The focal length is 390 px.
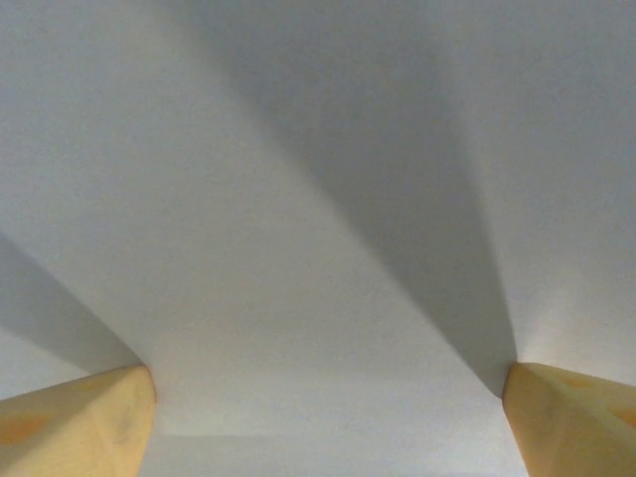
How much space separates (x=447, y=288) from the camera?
0.269 ft

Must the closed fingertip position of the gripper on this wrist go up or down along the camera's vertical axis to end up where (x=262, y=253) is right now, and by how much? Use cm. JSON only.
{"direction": "up", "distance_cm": 3.2}

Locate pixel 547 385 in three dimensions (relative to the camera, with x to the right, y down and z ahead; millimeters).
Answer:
(45, 29, 77)

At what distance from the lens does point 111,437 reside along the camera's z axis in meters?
0.076

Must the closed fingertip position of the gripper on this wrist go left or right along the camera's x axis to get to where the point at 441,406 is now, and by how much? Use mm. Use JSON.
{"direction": "right", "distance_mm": 28}

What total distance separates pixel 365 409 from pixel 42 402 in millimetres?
68

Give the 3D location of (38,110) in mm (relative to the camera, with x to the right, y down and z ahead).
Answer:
(-52, -23, 70)

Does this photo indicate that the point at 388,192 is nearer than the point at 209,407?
Yes

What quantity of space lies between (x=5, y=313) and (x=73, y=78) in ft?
0.184

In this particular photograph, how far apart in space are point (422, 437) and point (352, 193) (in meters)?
0.066

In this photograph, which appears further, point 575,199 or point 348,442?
point 348,442

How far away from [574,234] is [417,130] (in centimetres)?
3.9

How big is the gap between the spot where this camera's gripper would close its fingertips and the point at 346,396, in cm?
0.5

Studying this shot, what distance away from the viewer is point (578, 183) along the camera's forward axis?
0.073 meters

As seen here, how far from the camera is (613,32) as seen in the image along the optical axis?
6.4 centimetres

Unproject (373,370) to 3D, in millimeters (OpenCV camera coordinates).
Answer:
(12, 30, 90)

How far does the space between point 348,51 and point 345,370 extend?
6.7cm

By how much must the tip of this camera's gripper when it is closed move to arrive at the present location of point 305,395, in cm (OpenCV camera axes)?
(-0.5, 0.3, 0.1)

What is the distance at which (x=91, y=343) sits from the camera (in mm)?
89

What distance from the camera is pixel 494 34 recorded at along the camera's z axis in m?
0.064

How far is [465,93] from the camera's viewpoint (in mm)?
68

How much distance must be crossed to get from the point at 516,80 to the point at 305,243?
1.90 inches

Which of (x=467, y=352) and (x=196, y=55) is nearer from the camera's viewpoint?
(x=196, y=55)

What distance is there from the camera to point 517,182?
7.3 centimetres

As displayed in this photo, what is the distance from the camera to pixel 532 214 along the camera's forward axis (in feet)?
0.248
